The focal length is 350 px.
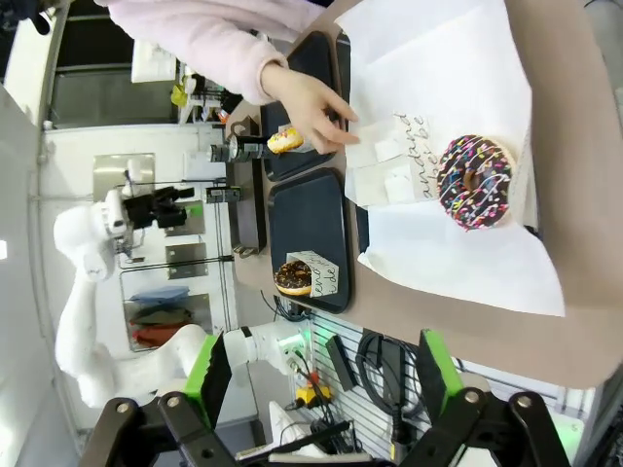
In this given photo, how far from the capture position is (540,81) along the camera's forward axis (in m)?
0.27

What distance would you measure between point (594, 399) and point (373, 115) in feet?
1.70

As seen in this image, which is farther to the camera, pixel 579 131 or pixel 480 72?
pixel 480 72

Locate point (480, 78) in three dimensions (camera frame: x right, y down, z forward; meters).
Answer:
(0.182, -0.176, 0.324)

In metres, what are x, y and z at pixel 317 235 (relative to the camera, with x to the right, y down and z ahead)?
(0.011, -0.009, 0.682)

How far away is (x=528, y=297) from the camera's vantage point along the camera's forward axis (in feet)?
0.93

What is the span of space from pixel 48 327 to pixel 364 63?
4558 millimetres

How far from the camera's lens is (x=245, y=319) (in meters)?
4.37

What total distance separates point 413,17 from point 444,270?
0.33 m

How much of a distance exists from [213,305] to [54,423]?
261.9 centimetres

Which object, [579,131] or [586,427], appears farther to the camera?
[586,427]

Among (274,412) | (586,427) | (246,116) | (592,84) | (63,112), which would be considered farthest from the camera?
(63,112)

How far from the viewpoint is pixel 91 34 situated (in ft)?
11.46

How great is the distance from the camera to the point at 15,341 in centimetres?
249.9

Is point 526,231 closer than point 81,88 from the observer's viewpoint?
Yes

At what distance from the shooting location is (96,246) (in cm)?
65.9

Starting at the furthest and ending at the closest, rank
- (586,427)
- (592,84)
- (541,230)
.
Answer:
(586,427), (541,230), (592,84)

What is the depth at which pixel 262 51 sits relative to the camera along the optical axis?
0.51m

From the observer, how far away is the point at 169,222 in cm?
70.3

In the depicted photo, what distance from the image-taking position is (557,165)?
0.889ft

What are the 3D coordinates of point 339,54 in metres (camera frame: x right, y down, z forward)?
(0.048, -0.327, 0.562)

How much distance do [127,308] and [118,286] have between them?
301 millimetres

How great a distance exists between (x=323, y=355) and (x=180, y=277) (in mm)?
3616
